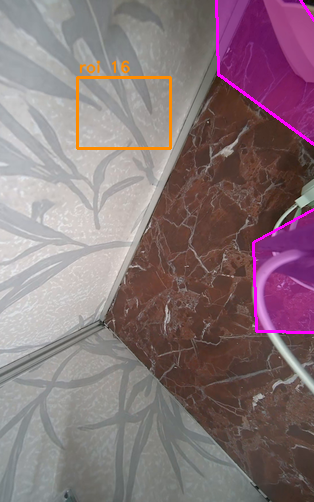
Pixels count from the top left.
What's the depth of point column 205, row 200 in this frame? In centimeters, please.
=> 46.2
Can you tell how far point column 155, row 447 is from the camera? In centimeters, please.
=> 53.8
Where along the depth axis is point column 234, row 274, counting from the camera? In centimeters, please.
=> 44.8
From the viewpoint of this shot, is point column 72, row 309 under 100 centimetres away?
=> yes
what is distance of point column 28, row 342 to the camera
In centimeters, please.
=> 55.8
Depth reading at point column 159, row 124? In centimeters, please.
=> 44.2
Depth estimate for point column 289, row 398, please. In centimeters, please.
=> 41.8
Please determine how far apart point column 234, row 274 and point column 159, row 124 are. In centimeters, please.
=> 37.6
